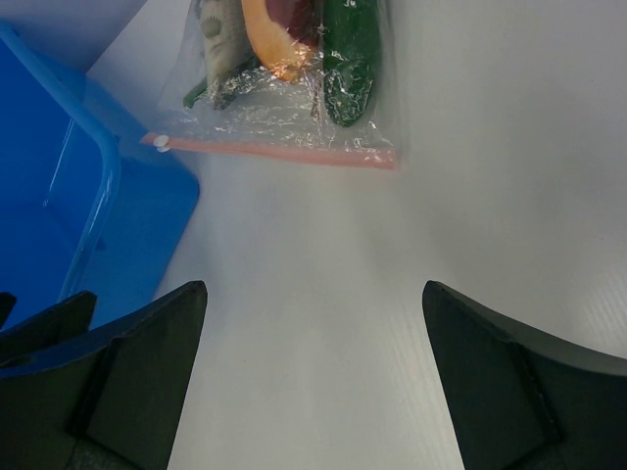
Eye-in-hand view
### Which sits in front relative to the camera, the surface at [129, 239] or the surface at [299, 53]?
The surface at [299, 53].

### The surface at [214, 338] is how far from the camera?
Approximately 42.6 centimeters.

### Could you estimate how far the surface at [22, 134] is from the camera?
Estimated at 58.1 centimeters.

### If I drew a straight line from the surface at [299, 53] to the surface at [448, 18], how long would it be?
Around 11.7 centimeters.

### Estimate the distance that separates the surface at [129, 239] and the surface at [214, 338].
~13.9 centimeters

